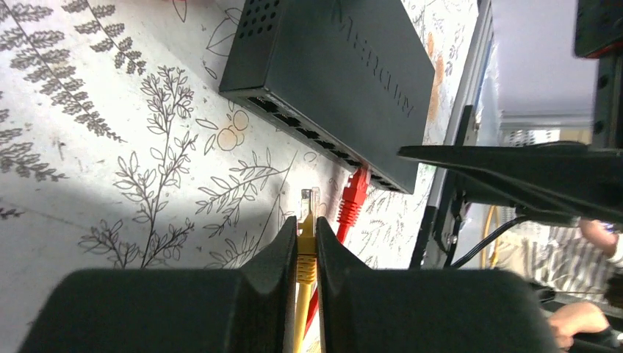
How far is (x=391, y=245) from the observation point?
26.9 cm

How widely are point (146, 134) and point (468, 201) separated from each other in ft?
1.296

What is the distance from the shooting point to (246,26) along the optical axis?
11.9 cm

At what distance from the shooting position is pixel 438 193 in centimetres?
36.1

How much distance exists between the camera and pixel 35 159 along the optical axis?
79mm

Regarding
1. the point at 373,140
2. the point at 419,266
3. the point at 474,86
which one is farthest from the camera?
the point at 474,86

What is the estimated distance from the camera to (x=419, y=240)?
33.8 cm

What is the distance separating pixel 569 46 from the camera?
1.728 ft

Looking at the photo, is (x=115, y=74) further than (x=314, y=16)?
No

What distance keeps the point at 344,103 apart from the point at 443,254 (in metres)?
0.318

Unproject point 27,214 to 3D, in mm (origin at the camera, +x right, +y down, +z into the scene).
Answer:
(-72, 9, 79)

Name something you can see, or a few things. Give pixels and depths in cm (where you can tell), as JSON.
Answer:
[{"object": "red plug", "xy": [354, 195], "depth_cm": 18.1}, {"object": "yellow plug", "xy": [311, 202]}]

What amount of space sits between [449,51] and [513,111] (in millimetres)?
444

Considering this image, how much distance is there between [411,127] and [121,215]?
180 millimetres

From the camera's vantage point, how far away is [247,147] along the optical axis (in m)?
0.133

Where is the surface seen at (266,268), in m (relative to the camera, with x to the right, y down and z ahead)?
(-0.012, 0.024, 0.084)

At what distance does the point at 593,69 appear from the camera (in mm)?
548

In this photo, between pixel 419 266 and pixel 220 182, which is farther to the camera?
pixel 419 266
